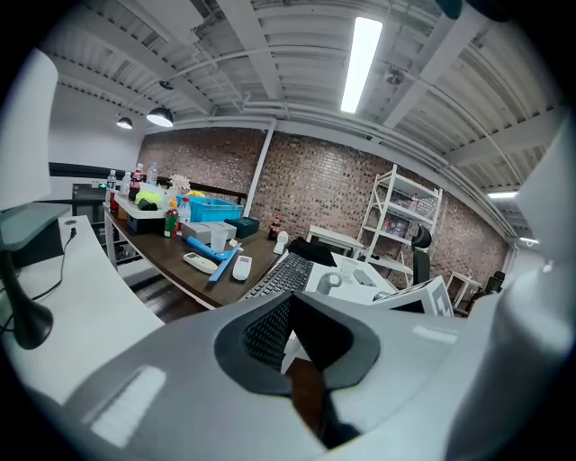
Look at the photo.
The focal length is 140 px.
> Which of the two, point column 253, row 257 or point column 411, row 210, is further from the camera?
Point column 411, row 210.
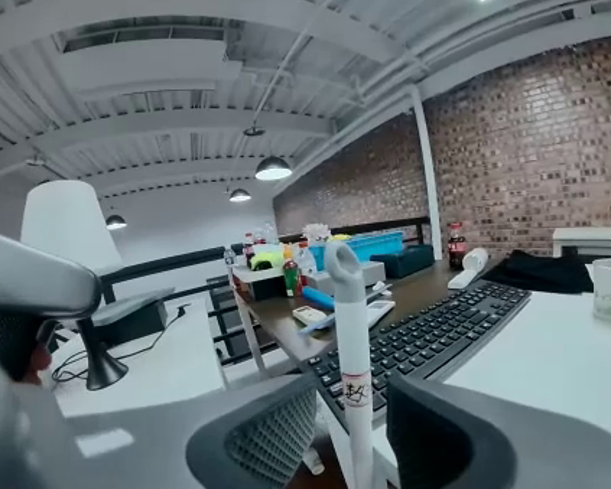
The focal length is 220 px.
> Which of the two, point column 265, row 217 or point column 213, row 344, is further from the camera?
Point column 265, row 217.
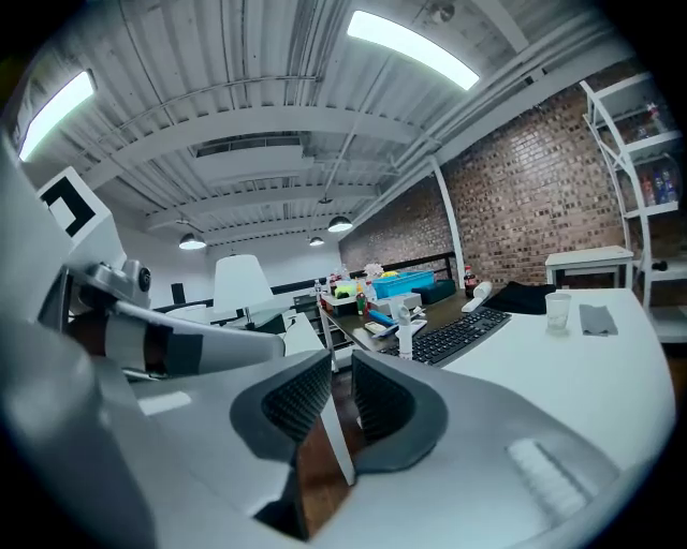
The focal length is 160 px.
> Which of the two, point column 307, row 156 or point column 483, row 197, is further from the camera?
Point column 307, row 156.
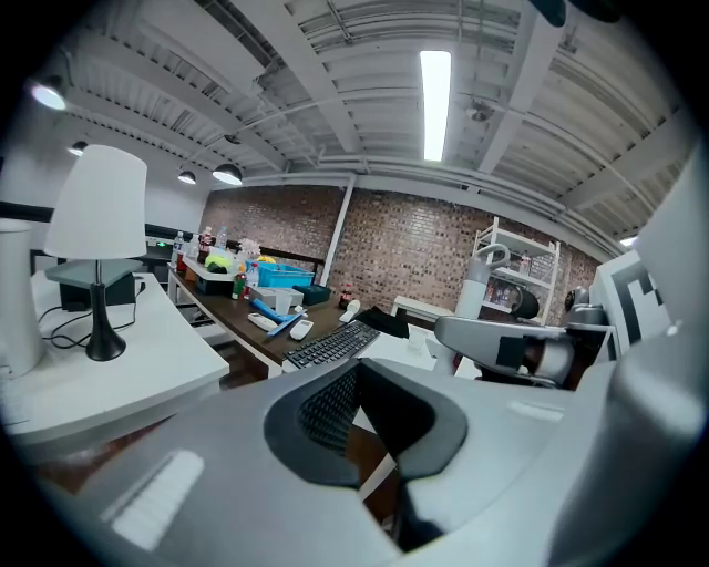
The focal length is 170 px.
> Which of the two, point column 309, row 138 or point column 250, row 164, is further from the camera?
Point column 250, row 164.
